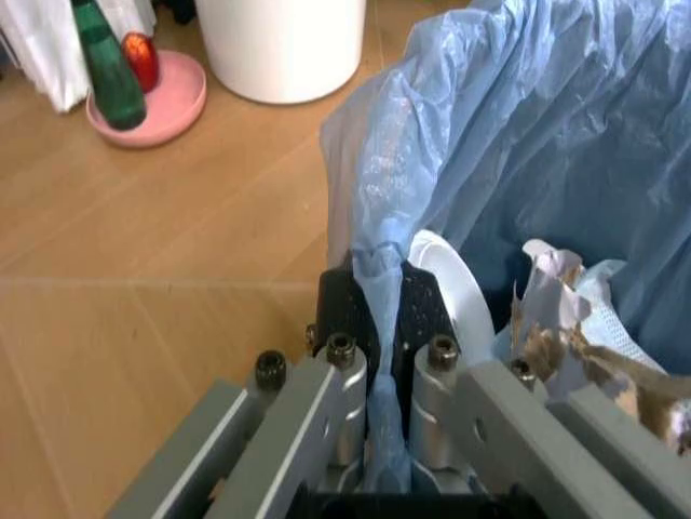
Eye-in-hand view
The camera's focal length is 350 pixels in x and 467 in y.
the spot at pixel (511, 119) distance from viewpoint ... 163 millimeters
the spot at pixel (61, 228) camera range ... 524 millimeters
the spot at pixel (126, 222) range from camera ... 536 millimeters
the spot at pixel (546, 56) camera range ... 145 millimeters
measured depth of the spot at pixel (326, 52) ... 639 millimeters
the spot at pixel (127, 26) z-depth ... 639 millimeters
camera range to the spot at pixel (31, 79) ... 640 millimeters
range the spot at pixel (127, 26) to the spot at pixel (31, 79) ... 193 millimeters
